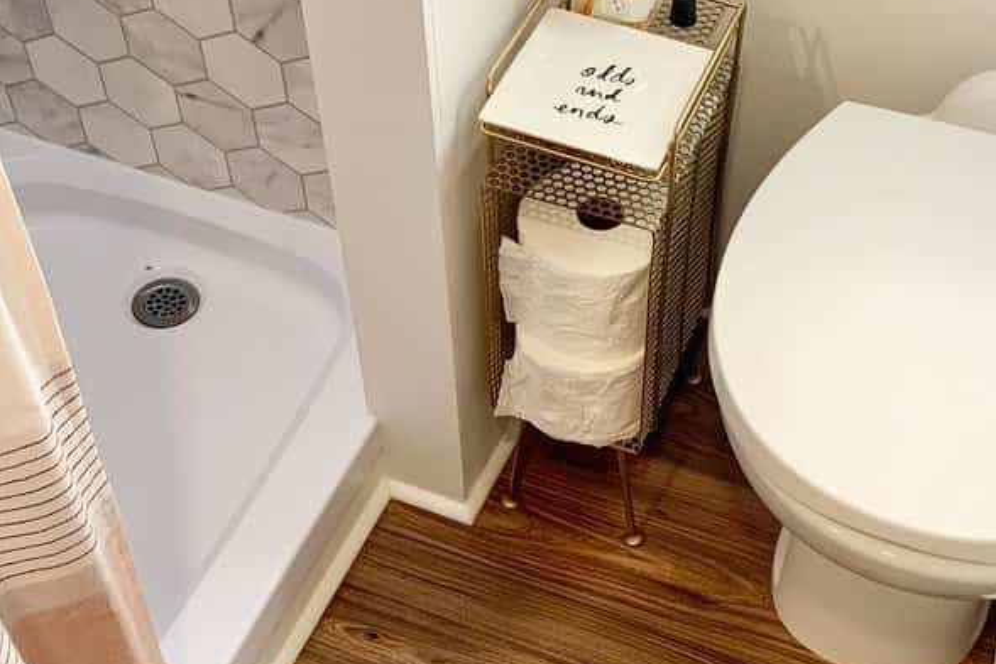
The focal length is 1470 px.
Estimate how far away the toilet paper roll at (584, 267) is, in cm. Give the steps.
Endpoints: (574, 212), (575, 352)
Physical size ≈ 12.9 cm
Size in the image = √((575 − 574)² + (352 − 212)²) = 140 px
Distance from the camera = focal length × physical size ÷ size in the image = 1470 × 12.9 ÷ 140 = 135.4 cm
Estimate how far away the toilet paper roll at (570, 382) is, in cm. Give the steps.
Endpoints: (501, 380), (641, 402)
Physical size ≈ 13.8 cm
Size in the image = √((641 − 501)² + (402 − 380)²) = 142 px
Distance from the camera = focal length × physical size ÷ size in the image = 1470 × 13.8 ÷ 142 = 142.9 cm
